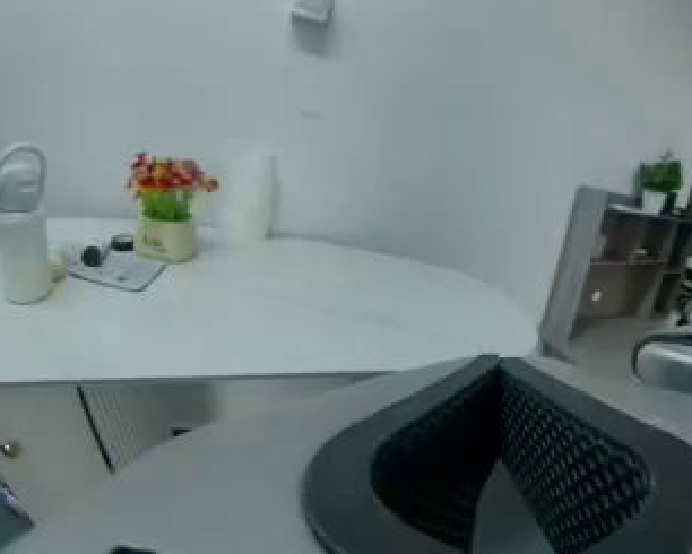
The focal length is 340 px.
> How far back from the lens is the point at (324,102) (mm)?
Approximately 815 mm.
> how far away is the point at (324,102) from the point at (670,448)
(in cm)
It comes to 90.7 cm.
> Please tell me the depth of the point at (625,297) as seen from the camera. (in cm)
The camera is 120.0 cm from the point at (625,297).
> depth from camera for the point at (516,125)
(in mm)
About 885 mm from the camera.
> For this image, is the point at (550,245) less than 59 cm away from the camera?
No.
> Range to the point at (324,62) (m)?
0.771 m from the camera.
